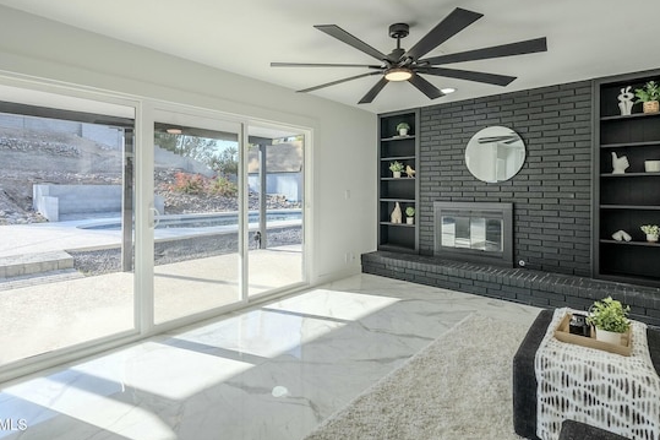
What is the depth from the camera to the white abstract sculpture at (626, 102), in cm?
400.8
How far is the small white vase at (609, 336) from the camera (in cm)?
201.9
